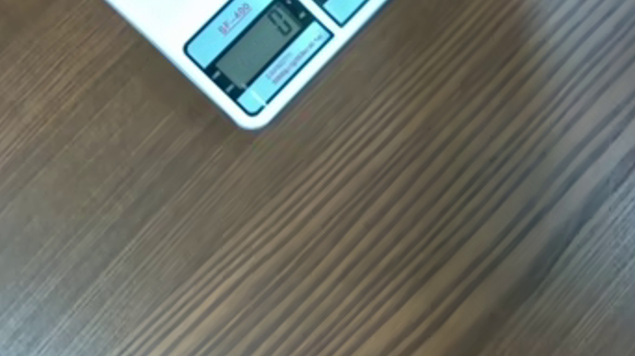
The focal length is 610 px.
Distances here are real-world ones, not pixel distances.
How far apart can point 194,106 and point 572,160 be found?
0.22 metres

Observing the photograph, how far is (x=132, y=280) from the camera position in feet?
1.06

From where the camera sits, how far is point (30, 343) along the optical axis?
0.31 metres

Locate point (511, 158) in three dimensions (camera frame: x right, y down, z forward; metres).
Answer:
(0.112, -0.011, 0.365)

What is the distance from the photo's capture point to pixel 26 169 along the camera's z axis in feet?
1.06

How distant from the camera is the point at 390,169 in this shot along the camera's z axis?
1.161 ft

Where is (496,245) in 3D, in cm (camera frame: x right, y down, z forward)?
(10.2, 3.9, 35.7)

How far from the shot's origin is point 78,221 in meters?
0.33

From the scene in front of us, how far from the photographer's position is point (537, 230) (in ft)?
1.19

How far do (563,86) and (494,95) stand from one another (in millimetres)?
43

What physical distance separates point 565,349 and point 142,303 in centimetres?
24.1

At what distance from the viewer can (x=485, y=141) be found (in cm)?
36.4

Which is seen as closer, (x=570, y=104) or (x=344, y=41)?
(x=344, y=41)

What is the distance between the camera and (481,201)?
1.178 feet

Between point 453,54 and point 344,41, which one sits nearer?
point 344,41

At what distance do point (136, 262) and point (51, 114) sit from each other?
9.8 centimetres

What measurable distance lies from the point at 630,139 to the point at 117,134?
0.30 m

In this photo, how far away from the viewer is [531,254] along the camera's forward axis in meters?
0.36

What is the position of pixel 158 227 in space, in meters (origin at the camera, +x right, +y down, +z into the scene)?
(-0.089, 0.028, 0.330)

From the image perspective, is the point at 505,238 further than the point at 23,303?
Yes

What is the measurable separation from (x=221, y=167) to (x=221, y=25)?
0.259 feet
